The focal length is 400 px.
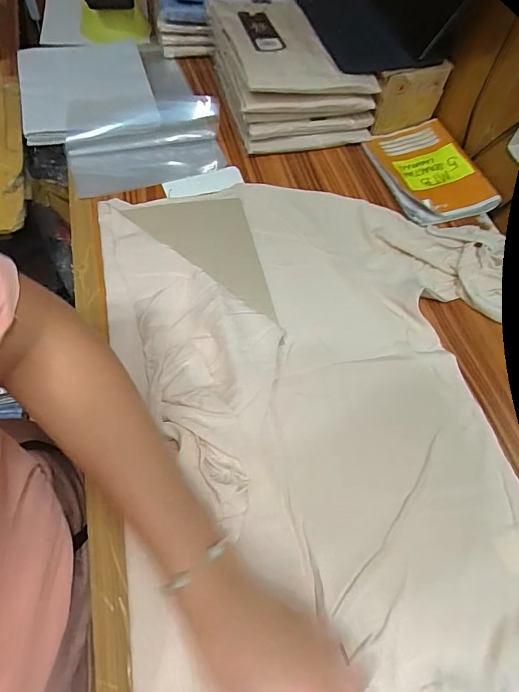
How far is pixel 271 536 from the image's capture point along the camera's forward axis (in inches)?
14.88

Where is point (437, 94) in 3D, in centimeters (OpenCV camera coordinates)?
(29.2, -41.2, 66.0)

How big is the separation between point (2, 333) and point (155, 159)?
0.52m

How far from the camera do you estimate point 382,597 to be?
0.37 metres

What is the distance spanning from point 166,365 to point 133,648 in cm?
25.3

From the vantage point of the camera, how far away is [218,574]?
25.2cm

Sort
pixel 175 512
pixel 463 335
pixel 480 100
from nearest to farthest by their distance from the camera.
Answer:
pixel 175 512, pixel 463 335, pixel 480 100

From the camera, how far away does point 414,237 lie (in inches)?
22.66

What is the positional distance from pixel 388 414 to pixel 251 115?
47.8 centimetres

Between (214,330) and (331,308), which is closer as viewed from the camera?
(214,330)

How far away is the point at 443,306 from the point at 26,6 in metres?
1.22

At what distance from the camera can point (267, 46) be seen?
1.957 ft

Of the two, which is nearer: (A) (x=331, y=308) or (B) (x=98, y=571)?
(B) (x=98, y=571)

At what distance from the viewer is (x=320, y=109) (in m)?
0.62

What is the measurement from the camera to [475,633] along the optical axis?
0.35m

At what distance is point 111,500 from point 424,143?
71.8 cm

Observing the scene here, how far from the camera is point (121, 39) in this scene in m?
0.77

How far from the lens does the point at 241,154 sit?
65.6 cm

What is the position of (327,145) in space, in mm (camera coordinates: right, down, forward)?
(115, -341, 684)

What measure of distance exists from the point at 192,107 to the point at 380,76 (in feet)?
0.95

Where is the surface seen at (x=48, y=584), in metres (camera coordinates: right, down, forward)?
(-0.158, 0.179, 0.301)

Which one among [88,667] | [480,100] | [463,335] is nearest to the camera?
[88,667]

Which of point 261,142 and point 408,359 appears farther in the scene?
point 261,142
